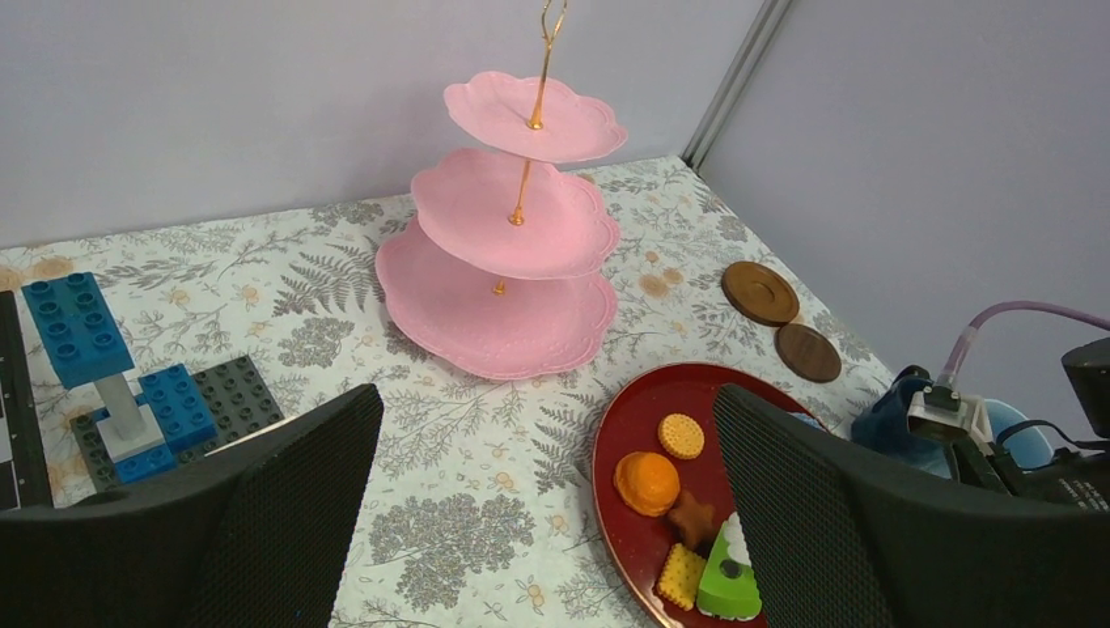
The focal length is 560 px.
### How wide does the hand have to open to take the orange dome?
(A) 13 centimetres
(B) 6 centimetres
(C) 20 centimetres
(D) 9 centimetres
(B)

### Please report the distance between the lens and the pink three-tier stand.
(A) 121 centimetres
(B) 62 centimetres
(B)

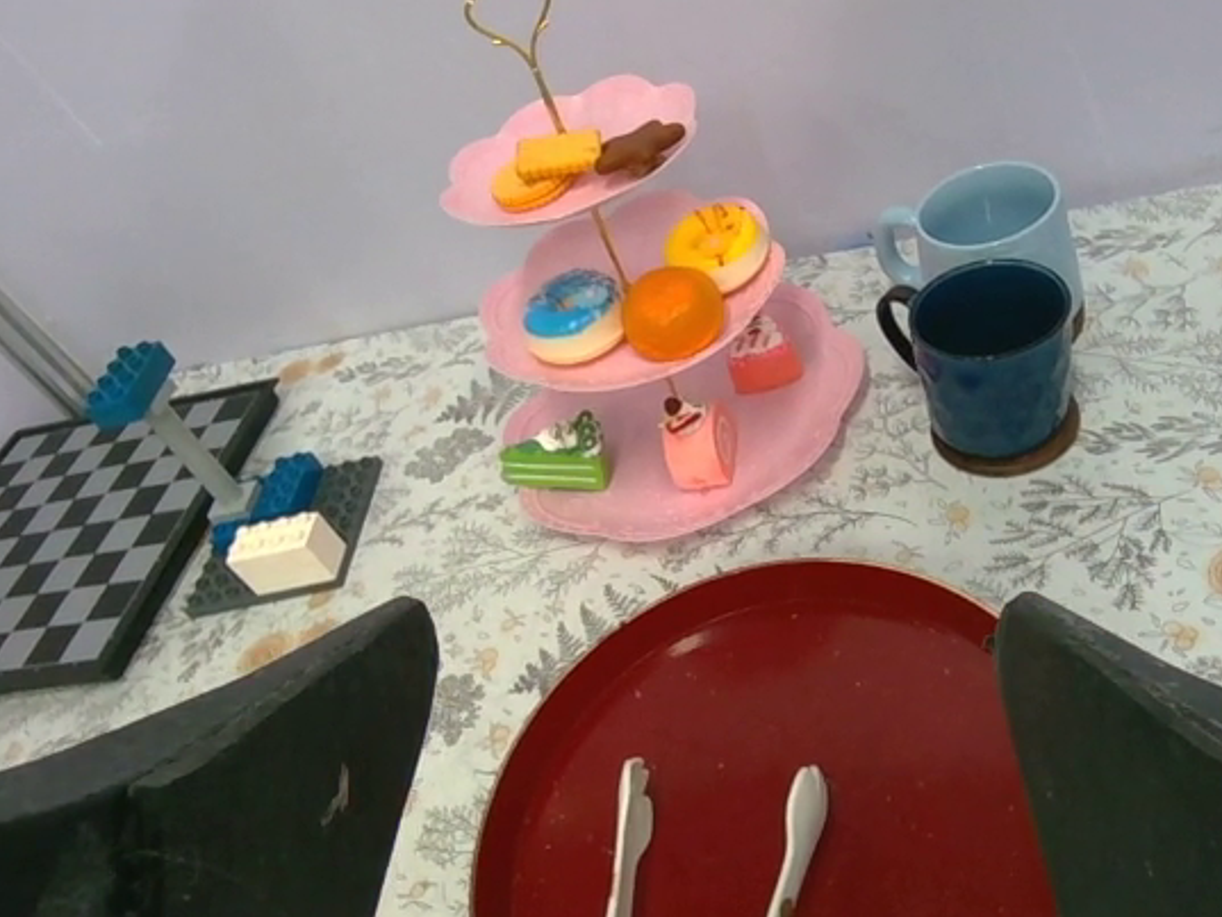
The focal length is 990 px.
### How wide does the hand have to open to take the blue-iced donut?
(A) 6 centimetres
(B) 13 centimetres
(A)

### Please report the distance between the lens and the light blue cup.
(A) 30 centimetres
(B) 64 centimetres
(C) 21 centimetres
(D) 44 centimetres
(B)

